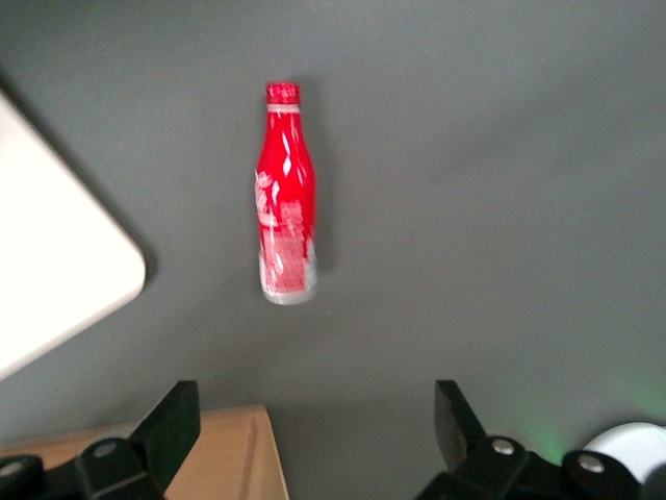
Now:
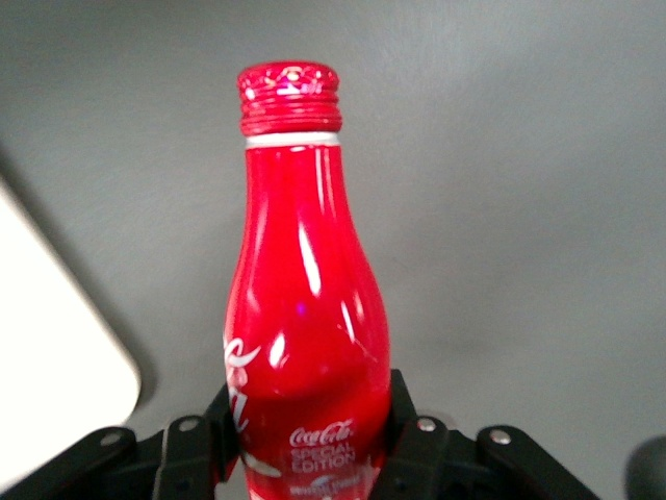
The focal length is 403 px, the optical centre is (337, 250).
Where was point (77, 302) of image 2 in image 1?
[81, 219]
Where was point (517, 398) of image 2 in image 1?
[434, 269]
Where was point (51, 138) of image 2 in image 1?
[36, 85]
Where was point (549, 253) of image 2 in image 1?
[449, 151]
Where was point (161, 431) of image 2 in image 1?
on the gripper
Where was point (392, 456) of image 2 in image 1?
on the gripper
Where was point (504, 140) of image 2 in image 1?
[404, 60]
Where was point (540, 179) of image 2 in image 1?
[437, 91]
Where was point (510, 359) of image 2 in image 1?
[426, 239]
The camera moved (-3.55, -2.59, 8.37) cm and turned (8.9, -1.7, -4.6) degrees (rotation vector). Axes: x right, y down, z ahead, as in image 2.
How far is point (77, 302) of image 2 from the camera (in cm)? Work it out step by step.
In image 1: (81, 219)
Lens distortion: small
Without the rotation = (81, 219) rotated by (-8.9, 1.7, 4.6) degrees = (99, 262)
Disparity in y = 262 − 302 = -40 px
Pixels from centre = 262 − 250 = 12 px
Depth = (focal length × move down − pixels from centre × move ahead) ÷ disparity = (403 × (-2.59) − 12 × 8.37) ÷ (-40) = (-1043.77 − 100.44) ÷ (-40) = -1144.21 ÷ (-40) = 28.6 cm
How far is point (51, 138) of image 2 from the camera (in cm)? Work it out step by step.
In image 1: (36, 85)
Lens distortion: small
Without the rotation = (36, 85) rotated by (-8.9, 1.7, 4.6) degrees = (80, 136)
Disparity in x = 80 − 51 = 29 px
Pixels from centre = 80 − 337 = -257 px
Depth = (focal length × move right − pixels from centre × move ahead) ÷ disparity = (403 × (-3.55) − (-257) × 8.37) ÷ 29 = (-1430.65 − (-2151.09)) ÷ 29 = 720.44 ÷ 29 = 24.8 cm
